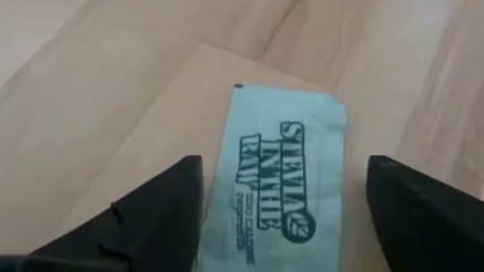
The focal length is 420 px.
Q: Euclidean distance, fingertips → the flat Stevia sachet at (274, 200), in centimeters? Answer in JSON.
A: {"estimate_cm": 0.7}
